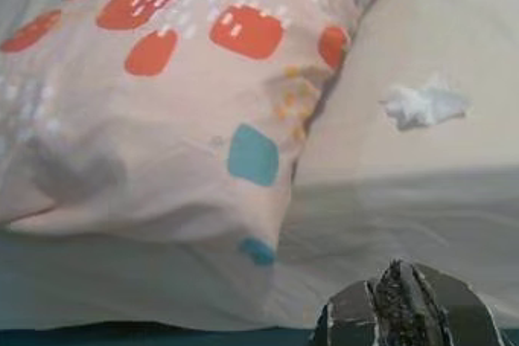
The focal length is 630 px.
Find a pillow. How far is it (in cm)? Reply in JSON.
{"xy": [142, 110], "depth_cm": 53.3}
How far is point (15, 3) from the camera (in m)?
1.005
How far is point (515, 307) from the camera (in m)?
0.723
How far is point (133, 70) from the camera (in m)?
0.552
